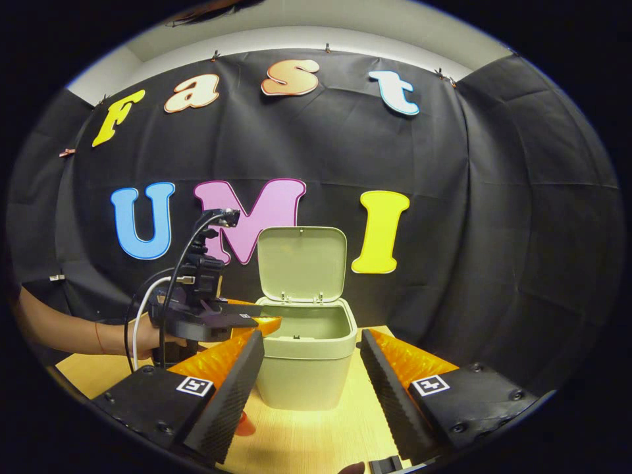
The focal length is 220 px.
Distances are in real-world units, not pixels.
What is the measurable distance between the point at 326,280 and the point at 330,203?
267 millimetres

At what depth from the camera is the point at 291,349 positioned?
0.28 m

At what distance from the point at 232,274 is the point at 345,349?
0.48 m

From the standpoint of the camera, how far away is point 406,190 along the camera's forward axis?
0.61 m

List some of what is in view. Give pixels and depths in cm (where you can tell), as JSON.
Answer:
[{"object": "bench", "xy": [311, 441]}, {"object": "pop can", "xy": [245, 426]}, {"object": "bin", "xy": [305, 375], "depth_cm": 28.3}]

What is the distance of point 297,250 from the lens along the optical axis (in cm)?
44.0

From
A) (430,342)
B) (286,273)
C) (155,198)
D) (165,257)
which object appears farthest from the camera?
(430,342)

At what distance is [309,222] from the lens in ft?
2.01

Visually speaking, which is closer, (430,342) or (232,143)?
(232,143)

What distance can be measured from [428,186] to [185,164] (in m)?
0.80

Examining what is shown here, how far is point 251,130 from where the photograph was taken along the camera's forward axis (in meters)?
0.56

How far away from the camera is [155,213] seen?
1.815 ft

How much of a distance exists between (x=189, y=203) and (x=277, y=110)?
1.426ft

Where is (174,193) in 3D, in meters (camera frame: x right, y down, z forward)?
(-0.453, -0.166, 0.558)

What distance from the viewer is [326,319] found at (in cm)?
48.3

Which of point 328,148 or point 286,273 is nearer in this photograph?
point 286,273

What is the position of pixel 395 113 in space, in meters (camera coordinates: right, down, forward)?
(0.277, -0.490, 0.579)

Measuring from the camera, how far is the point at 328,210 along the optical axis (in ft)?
2.00
